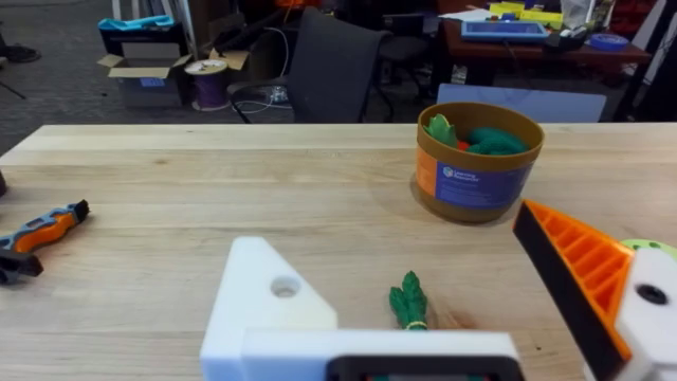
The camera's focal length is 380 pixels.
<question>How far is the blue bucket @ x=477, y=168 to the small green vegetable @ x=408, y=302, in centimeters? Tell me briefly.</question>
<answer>Roughly 15.8 cm in a straight line.</answer>
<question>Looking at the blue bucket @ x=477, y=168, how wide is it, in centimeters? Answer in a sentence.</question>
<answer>I'd estimate 12.0 cm.</answer>
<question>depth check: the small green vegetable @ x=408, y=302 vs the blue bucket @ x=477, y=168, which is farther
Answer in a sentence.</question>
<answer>The blue bucket sits farther back.</answer>
